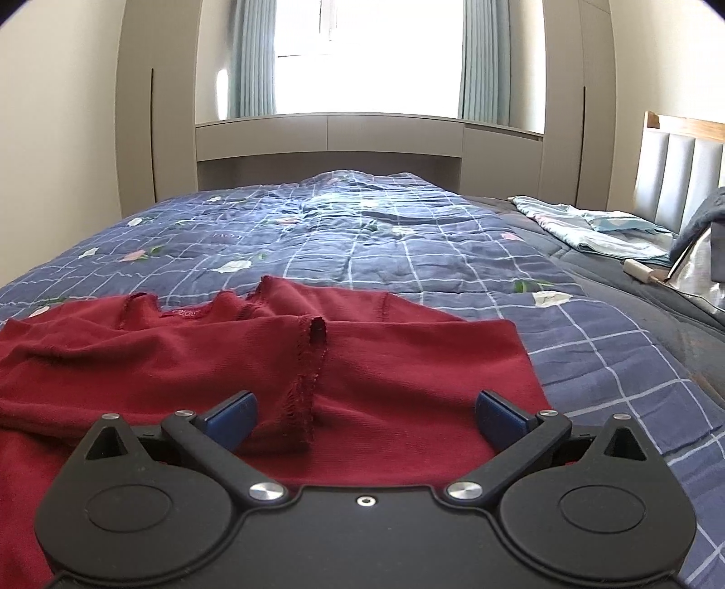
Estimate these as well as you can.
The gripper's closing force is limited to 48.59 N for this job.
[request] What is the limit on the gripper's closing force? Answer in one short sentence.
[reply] The closing force is limited to 48.59 N.
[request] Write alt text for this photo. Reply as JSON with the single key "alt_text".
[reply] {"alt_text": "A black two-fingered gripper over a red garment on a bed, with a bright window behind"}
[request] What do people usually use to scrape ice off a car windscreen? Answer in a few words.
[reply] An ice scraper
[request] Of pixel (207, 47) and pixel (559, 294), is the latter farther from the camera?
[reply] no
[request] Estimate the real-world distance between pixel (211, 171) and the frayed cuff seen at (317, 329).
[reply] 1.877 metres
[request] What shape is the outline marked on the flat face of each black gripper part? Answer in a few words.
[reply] Round, like an oval
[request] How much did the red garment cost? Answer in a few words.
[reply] Can't tell from the photo
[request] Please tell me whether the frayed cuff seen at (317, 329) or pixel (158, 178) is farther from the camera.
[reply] pixel (158, 178)
